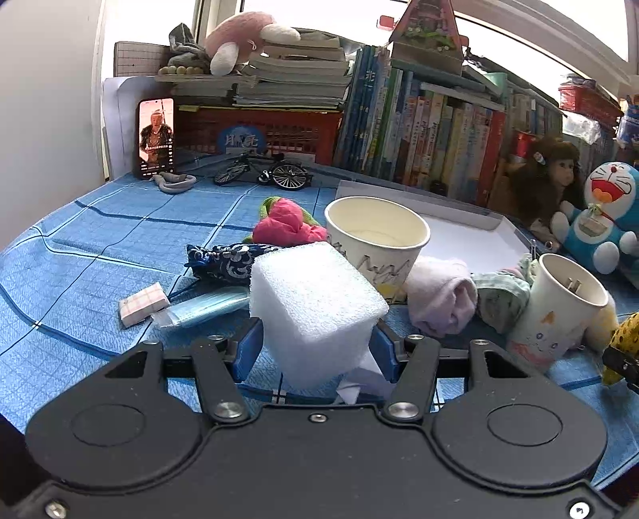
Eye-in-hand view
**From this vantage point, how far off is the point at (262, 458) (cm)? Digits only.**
4.6

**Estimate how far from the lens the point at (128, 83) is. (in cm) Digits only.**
40.9

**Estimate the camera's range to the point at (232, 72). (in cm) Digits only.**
48.5

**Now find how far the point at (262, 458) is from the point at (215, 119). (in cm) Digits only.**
61.6

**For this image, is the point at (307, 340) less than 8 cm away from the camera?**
no

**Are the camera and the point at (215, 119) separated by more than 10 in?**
yes

